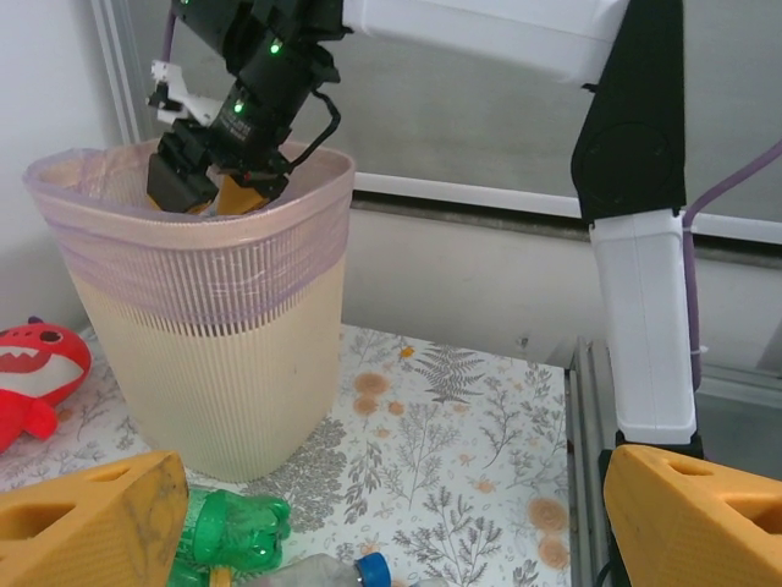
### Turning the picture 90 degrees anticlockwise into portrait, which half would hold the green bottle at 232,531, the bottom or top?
bottom

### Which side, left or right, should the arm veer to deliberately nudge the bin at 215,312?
left

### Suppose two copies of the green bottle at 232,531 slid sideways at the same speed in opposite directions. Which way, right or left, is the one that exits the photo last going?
right

